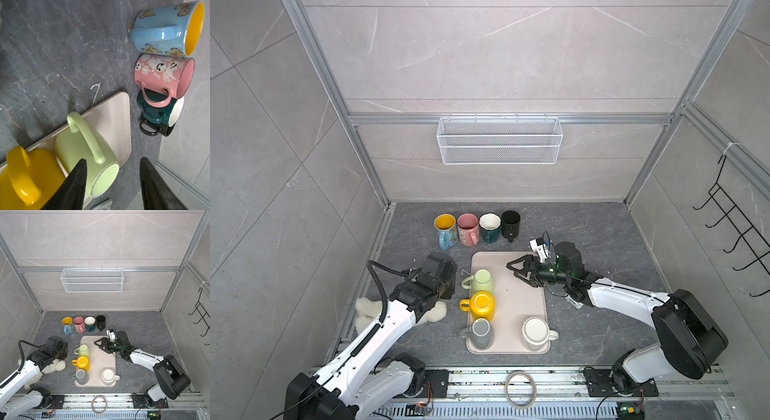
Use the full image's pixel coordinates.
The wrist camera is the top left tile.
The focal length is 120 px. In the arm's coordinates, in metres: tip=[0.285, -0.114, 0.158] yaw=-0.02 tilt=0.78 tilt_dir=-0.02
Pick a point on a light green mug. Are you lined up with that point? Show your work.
Light green mug: pixel (84, 145)
Going straight down, the gripper lands at: (47, 102)
Offset right in the picture ≈ 0.018 m
Offset up in the picture ≈ -0.053 m
Picture right, in the arm's axes = (cos(yaw), sin(yaw)) = (cos(-0.02), sin(-0.02)) = (1.000, -0.020)
Picture up, in the arm's axes = (-sin(yaw), cos(yaw)) = (0.020, 1.000)
Move = offset right * picture right + offset up * picture up = 0.018 * (1.000, -0.020) + (-0.053) * (0.020, 1.000) = (0.017, -0.053) m
Target = tip + move = (0.285, -0.114) + (0.017, -0.053) = (0.302, -0.167) m
Distance to move = sqrt(0.017^2 + (-0.053)^2) = 0.056 m
Lined up (within 0.02 m)? 0.056 >= 0.02, so no
